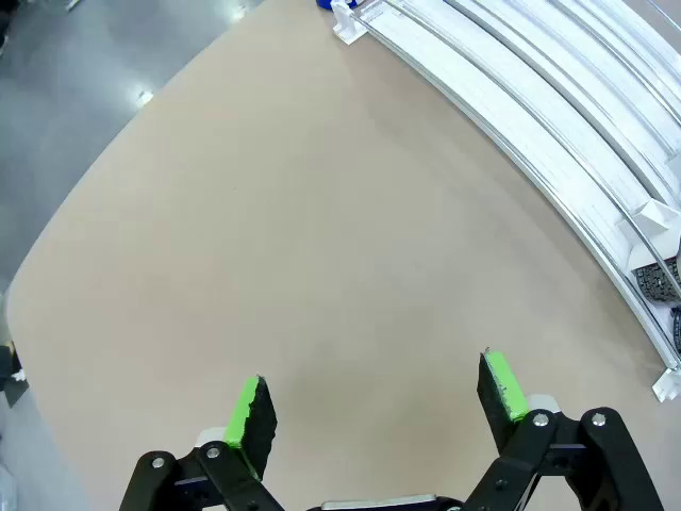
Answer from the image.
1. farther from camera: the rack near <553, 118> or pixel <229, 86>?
pixel <229, 86>
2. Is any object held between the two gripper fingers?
No, there is nothing between the gripper fingers.
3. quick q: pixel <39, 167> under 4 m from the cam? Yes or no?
yes
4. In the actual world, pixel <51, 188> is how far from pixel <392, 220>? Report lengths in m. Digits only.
2.046
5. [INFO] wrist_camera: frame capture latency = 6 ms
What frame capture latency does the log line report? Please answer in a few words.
6 ms
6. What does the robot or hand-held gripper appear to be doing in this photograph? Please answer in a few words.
Hovering open, holding nothing
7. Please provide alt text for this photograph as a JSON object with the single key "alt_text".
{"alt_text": "A black gripper with bright green fingertip pads, open above a mostly bare tan surface, with a metal rack at the upper right."}
